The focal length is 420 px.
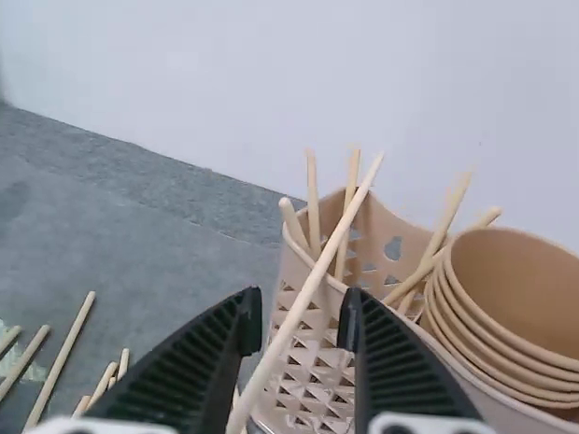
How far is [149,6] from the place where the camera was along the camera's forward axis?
0.46 m

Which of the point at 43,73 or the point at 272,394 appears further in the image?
the point at 43,73

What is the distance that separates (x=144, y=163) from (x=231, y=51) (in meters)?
0.16

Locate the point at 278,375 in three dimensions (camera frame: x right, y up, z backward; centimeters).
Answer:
(-0.6, -9.5, -25.3)

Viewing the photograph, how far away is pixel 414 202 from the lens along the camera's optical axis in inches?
19.49

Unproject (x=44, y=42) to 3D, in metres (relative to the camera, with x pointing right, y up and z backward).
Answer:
(-0.300, 0.214, -0.521)

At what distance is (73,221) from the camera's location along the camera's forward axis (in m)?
0.39

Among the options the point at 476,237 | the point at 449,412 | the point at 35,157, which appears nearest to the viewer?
the point at 449,412

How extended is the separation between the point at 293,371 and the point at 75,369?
153mm

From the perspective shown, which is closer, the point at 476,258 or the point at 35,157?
the point at 476,258

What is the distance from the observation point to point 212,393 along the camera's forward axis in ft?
0.28

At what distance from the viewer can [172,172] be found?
1.571 feet

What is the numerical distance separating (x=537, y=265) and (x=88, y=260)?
1.075 ft

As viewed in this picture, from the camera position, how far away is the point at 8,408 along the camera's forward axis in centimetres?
25.7

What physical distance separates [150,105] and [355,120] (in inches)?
10.09

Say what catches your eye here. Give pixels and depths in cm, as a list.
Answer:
- basket (315, 366): 22.5 cm
- white wall (269, 68): 46.1 cm
- cups (521, 301): 20.0 cm

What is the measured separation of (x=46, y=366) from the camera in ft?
0.93

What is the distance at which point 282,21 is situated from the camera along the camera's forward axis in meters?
0.43
